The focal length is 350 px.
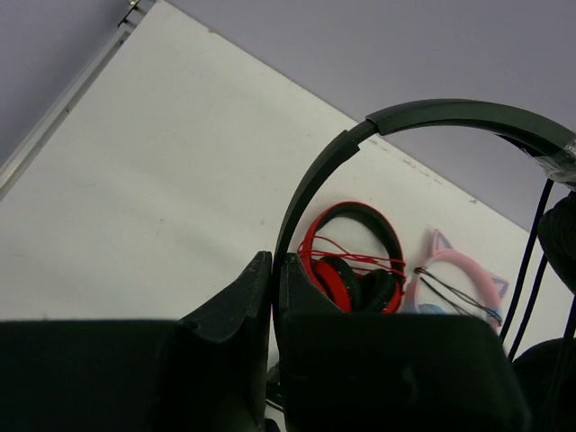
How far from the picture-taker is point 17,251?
0.428m

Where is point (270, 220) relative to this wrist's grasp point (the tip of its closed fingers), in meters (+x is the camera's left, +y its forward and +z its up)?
(0.025, 0.385, 0.016)

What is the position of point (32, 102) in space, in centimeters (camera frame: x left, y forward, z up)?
(34.2, 46.1, 15.7)

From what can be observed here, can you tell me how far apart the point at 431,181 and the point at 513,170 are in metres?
0.130

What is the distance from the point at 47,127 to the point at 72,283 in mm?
216

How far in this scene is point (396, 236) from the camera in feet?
1.810

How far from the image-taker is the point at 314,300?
0.093 metres

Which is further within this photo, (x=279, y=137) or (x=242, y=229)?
(x=279, y=137)

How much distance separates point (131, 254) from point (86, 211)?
0.080 meters

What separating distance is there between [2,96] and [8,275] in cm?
21.3

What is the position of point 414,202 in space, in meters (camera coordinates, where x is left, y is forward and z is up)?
(-0.220, 0.623, 0.031)

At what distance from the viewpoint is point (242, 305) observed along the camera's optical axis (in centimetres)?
8.9

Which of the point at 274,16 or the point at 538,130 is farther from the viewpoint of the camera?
the point at 274,16

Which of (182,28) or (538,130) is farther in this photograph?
(182,28)

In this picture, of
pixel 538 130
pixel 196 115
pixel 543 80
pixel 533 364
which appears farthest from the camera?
pixel 196 115

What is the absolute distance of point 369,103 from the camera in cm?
56.8

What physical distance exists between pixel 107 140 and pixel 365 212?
0.390 metres

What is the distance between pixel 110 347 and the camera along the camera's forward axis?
1.26 inches

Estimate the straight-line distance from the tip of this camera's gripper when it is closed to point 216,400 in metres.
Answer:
0.092

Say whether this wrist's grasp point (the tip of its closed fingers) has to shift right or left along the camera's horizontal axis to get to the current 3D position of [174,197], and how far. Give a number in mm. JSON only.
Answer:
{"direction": "left", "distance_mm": 159}

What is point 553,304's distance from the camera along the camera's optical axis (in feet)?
2.225

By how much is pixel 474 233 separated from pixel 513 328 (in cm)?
18.6

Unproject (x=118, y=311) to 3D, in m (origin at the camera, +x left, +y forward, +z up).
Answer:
(0.222, 0.449, -0.117)

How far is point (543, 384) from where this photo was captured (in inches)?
5.64

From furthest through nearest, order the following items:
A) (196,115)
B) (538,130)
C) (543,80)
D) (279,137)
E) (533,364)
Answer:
(279,137), (196,115), (543,80), (533,364), (538,130)

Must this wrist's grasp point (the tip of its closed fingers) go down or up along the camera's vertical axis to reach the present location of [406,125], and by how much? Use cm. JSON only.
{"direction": "up", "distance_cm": 4.4}

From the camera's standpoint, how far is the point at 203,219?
50.5 cm
